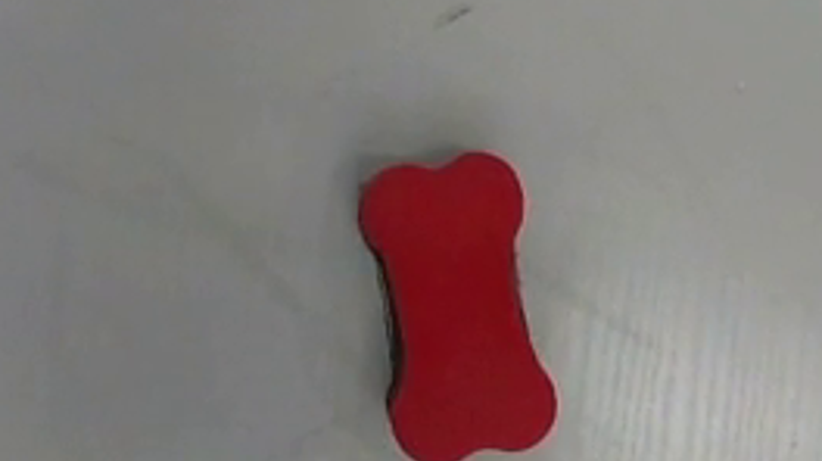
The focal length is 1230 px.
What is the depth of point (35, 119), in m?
0.293
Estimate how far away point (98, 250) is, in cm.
29.7
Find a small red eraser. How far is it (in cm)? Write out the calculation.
Location: (440, 225)
Opposite edges: (435, 168), (480, 451)
Span in the image = √((480 - 435)² + (451 - 168)²) = 287 px
Real span ≈ 6.9 cm
Depth = focal length × real span / span in the image = 1230 × 6.9 / 287 = 29.6 cm
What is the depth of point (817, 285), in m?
0.328
